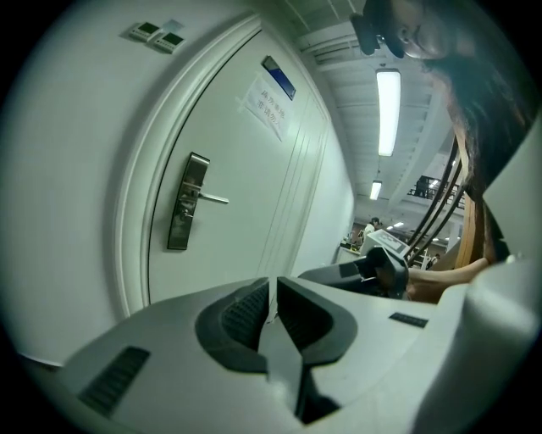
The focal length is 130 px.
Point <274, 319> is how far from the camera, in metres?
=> Approx. 1.122 metres.
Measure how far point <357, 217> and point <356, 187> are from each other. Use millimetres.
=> Approx. 1170 millimetres.
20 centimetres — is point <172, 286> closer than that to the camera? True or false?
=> False.
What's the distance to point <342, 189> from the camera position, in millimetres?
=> Approx. 1935 millimetres.
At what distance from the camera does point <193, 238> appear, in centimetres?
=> Approx. 42.7 centimetres.
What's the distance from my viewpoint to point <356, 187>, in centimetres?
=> Approx. 330.2 centimetres.
